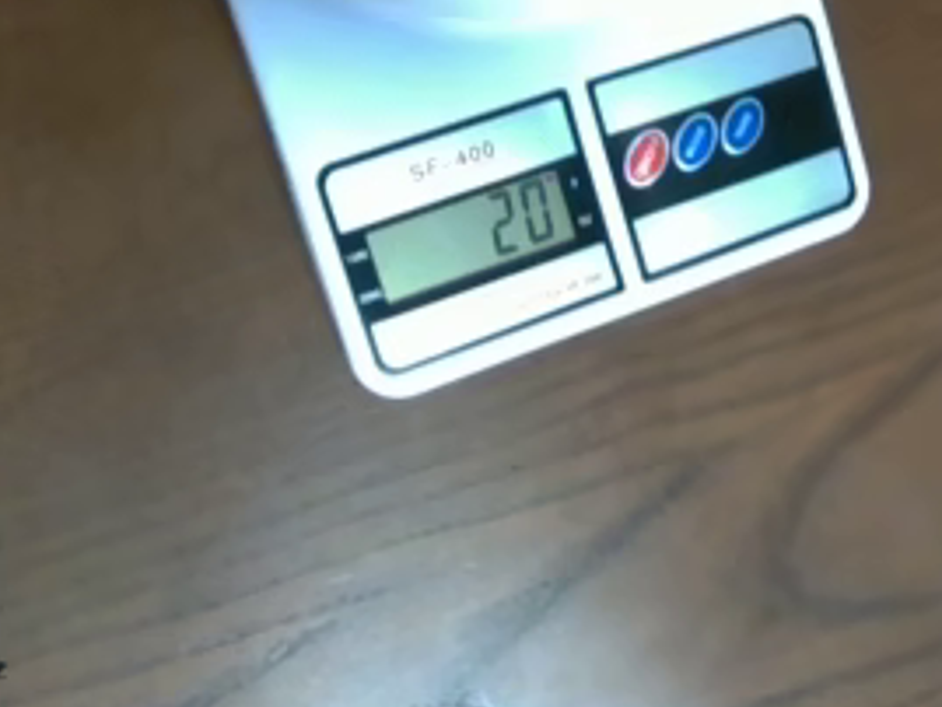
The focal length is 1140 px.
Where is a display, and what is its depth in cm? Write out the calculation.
Location: (446, 246)
Edge pixels: (377, 268), (565, 202)
Size in pixels = √((565 - 377)² + (268 - 202)²) = 199 px
Physical size ≈ 5.1 cm
Distance = focal length × physical size / size in pixels = 1140 × 5.1 / 199 = 29.2 cm
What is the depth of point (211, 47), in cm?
29.6
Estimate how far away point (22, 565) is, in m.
0.28
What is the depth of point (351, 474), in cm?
29.7
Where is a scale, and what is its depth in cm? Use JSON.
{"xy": [562, 162], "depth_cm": 29.4}
